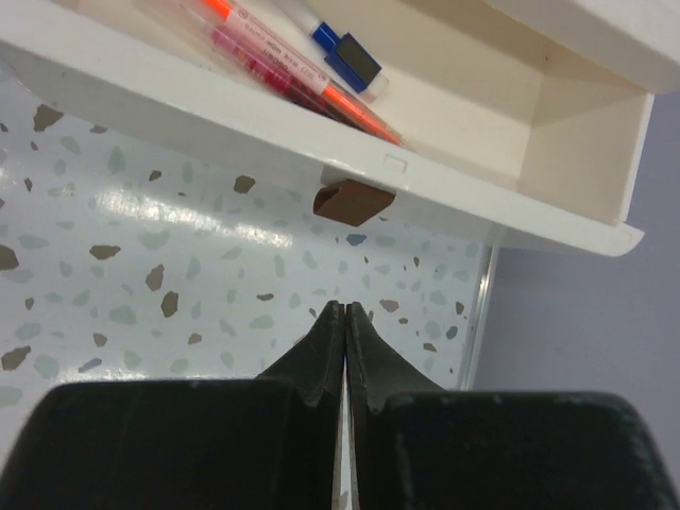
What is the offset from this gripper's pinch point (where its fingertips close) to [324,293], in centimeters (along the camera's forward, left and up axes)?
(22.7, 2.0, -1.1)

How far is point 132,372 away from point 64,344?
1.99 inches

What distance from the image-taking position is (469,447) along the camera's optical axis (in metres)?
0.031

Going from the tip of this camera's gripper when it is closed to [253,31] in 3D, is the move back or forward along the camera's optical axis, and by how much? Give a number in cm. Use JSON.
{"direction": "forward", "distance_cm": 4.3}

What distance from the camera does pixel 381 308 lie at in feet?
1.311

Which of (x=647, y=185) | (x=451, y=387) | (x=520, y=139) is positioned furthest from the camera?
(x=451, y=387)

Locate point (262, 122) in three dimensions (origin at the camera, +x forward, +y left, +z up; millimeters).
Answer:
(127, 26, 42)

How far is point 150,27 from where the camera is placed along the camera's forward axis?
0.188 meters

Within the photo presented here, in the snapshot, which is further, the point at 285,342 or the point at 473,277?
the point at 473,277

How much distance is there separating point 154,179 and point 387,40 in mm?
203

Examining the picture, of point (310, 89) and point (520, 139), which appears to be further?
point (520, 139)

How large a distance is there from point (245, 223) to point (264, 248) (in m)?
0.025

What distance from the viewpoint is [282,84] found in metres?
0.202

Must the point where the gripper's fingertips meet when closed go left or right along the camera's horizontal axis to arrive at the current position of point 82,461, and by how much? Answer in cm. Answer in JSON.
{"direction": "left", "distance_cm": 1.8}

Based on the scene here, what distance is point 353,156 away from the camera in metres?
0.137

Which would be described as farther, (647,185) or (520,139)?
(647,185)

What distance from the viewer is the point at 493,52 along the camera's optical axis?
22.6 centimetres

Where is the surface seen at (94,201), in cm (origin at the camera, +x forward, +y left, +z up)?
(30.1, 18.5, 4.4)

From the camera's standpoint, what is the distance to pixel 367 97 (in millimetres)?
213

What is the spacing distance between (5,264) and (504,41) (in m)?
0.346

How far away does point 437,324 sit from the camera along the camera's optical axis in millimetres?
425

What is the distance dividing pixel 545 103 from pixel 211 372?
1.007 ft

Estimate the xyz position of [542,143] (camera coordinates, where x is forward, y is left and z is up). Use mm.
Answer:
(235, -110, 66)

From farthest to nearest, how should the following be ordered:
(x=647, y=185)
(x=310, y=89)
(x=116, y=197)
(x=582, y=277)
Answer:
1. (x=582, y=277)
2. (x=647, y=185)
3. (x=116, y=197)
4. (x=310, y=89)

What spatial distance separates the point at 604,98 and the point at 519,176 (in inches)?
2.30

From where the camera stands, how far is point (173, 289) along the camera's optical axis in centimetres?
32.6

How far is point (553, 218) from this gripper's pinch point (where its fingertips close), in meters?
0.097
